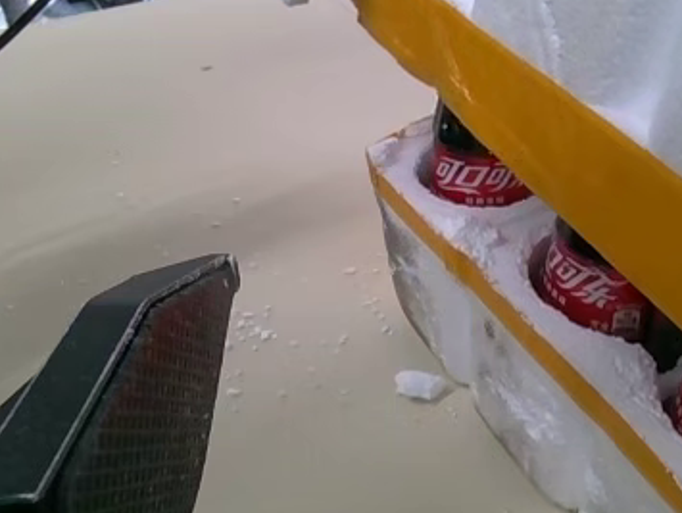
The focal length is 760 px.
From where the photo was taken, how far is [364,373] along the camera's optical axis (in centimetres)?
38.9

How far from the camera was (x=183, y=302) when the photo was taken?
0.279 feet

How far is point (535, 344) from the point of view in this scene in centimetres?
27.0

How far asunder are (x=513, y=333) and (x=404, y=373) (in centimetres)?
11.0

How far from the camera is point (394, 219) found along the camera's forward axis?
0.35 meters

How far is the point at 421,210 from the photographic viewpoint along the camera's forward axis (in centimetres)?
32.1

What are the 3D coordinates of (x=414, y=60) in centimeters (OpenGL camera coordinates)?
(2.8, 7.6, -28.8)

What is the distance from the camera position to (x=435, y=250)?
0.32 m

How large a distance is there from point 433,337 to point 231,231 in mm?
173

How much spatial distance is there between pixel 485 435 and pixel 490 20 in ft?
0.64

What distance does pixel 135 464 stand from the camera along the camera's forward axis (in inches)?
2.80

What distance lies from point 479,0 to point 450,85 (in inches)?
1.45

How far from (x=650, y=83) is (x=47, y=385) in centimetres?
16.7

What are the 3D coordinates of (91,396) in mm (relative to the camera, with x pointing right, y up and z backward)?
(-21, -12, -66)

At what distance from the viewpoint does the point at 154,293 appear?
8.3 cm

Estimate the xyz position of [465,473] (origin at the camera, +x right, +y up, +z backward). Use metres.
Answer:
(0.056, -0.097, -0.337)

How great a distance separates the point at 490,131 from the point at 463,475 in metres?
0.16

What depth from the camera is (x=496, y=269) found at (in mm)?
290
